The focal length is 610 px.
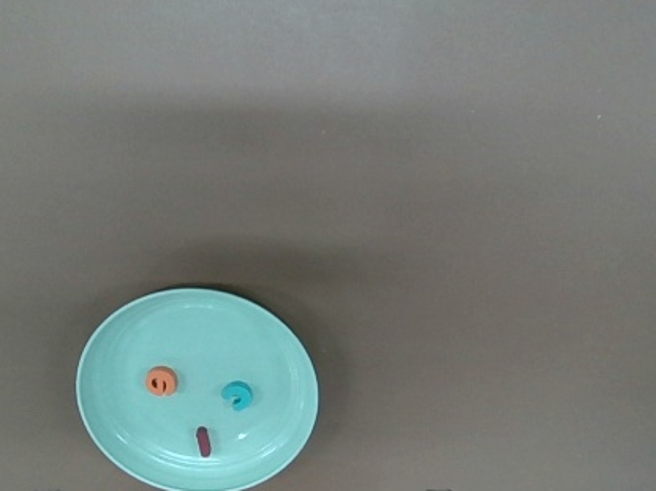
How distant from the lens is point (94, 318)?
489 millimetres

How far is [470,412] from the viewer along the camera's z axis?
539 mm

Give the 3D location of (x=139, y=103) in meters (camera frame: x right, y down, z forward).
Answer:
(-0.136, -0.102, 0.437)

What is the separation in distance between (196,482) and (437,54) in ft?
1.31

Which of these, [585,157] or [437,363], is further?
[437,363]

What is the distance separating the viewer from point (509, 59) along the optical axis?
445 mm

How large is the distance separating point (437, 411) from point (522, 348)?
9.1 centimetres

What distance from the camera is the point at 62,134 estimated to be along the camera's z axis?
0.44 metres

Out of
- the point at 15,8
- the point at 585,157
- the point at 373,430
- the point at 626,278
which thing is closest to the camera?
the point at 15,8

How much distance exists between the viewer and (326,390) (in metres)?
0.52

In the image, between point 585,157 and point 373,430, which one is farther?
point 373,430

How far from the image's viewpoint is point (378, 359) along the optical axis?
0.52 m

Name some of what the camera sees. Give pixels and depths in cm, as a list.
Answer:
- green plate (122, 362): 49.3 cm

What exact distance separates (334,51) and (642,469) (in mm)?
464

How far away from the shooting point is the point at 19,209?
17.94 inches

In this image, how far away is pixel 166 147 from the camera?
44.9cm

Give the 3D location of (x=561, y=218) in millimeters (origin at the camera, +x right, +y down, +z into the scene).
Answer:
(179, -20, 486)

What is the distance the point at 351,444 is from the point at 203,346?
163mm
